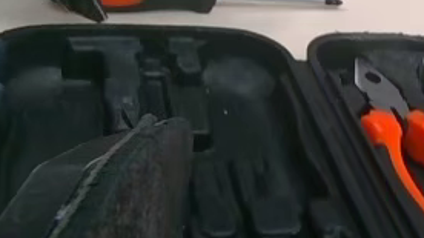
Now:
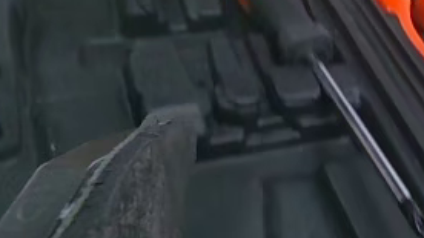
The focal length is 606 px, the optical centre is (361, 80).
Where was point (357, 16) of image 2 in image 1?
[346, 146]
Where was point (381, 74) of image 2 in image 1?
[365, 212]
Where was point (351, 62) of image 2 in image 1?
[334, 196]
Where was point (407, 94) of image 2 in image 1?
[390, 236]
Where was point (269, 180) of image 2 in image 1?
out of view
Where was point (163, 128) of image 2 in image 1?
on the gripper
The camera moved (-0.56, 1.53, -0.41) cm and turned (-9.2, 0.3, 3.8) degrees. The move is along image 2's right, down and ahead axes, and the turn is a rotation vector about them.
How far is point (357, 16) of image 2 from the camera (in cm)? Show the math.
Same point in image 1: (346, 146)
Lens distortion: small
With the camera's turn undone = (346, 146) rotated by (9.2, -0.3, -3.8) degrees = (344, 49)
Shift in y = 49 - 16 = 33 px
Pixels from centre = 49 - 80 = -31 px
Depth = (focal length · move down - pixels from centre · move ahead) / shift = (606 · 1.53 - (-31) · (-0.41)) / 33 = (927.18 - 12.71) / 33 = 914.47 / 33 = 27.7 cm
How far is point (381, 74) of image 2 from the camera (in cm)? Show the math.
Same point in image 1: (365, 212)
Lens distortion: small
With the camera's turn undone = (365, 212) rotated by (9.2, -0.3, -3.8) degrees = (367, 112)
Shift in y = 112 - 74 = 38 px
Pixels from centre = 112 - 80 = 32 px
Depth = (focal length · move down - pixels from centre · move ahead) / shift = (606 · 1.53 - 32 · (-0.41)) / 38 = (927.18 - (-13.12)) / 38 = 940.3 / 38 = 24.7 cm
